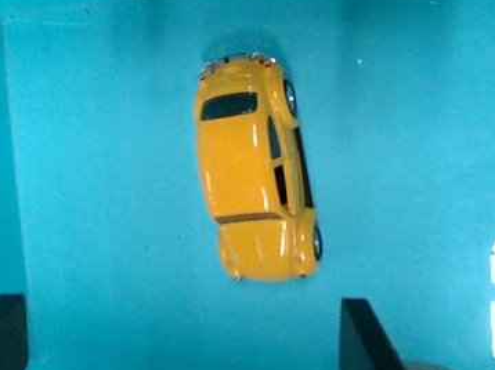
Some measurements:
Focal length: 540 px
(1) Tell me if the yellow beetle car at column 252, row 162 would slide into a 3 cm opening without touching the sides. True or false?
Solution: false
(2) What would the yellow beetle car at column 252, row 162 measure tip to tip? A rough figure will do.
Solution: ~10 cm
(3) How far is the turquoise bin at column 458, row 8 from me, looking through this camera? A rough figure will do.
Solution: ~22 cm
